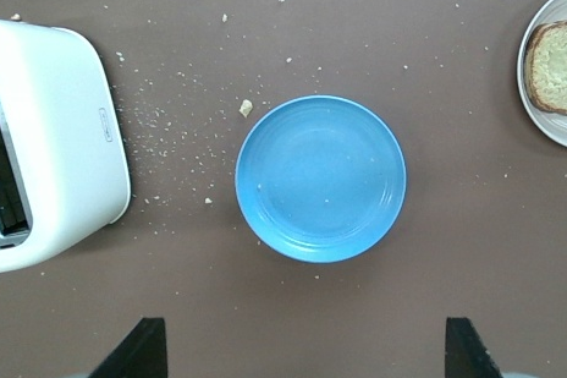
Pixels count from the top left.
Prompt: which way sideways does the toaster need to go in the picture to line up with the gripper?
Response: right

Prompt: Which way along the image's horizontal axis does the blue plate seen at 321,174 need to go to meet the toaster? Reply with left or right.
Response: left

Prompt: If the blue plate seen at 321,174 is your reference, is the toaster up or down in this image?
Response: up

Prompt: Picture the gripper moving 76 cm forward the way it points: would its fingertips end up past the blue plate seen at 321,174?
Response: yes

